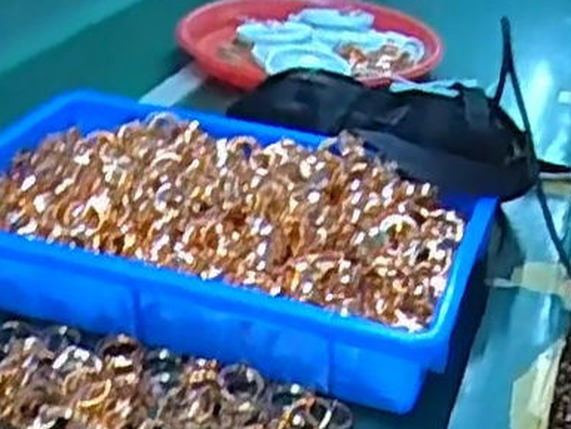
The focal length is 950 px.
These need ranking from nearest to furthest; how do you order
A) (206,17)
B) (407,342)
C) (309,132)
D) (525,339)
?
(407,342) < (525,339) < (309,132) < (206,17)

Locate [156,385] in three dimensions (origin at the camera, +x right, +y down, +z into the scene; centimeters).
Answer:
(-7.2, 9.6, 52.8)

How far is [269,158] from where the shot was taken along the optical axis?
2.250 ft

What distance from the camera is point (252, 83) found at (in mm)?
923

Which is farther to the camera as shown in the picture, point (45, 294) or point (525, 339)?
point (525, 339)

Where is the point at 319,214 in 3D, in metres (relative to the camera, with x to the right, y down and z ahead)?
(0.023, 0.000, 0.639)

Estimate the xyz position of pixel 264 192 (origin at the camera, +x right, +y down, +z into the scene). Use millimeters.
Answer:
(-14, -15, 647)

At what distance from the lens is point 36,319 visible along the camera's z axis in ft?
1.927

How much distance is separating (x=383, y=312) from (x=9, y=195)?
0.882ft

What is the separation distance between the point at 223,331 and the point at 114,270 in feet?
0.235

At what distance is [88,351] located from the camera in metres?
0.555

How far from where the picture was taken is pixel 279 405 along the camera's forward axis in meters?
0.531

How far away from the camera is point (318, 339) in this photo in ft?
1.709

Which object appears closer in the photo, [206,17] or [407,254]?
[407,254]

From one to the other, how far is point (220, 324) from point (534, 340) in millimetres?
225

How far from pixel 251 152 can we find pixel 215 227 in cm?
10.3

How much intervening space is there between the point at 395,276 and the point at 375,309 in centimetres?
2.6

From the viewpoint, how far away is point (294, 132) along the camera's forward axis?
708 mm

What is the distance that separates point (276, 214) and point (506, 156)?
0.575 ft

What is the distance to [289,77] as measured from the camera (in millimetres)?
803

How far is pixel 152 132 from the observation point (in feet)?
2.254

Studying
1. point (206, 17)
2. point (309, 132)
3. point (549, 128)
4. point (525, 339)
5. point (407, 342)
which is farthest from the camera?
point (549, 128)

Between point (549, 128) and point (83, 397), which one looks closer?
point (83, 397)
